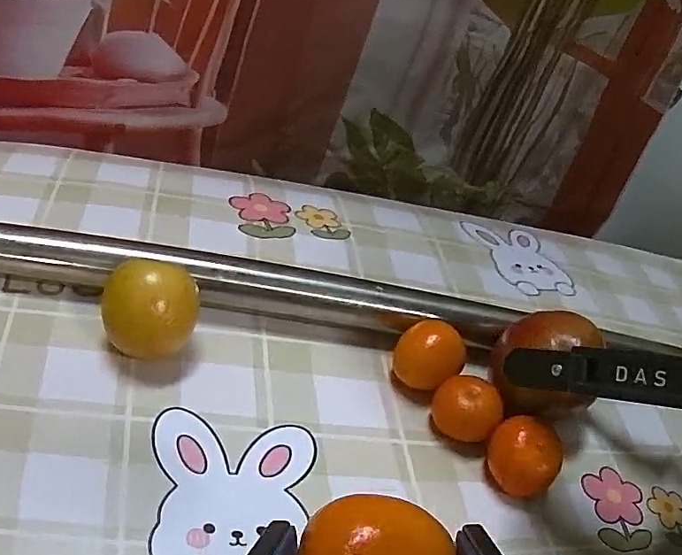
In terms of distance to the camera, between the spot at (656, 259) and the spot at (559, 522) the larger belongs to the spot at (656, 259).
Comparing the spot at (268, 116) and the spot at (670, 538), the more distant object is the spot at (268, 116).
Of the spot at (154, 396) and the spot at (400, 157), the camera is farther from the spot at (400, 157).
The spot at (632, 158) has a depth from the camera of seven hundred sixty-five millimetres.
Measured point to point, the spot at (559, 522) and the spot at (670, 538) are seventy-six millimetres apart.
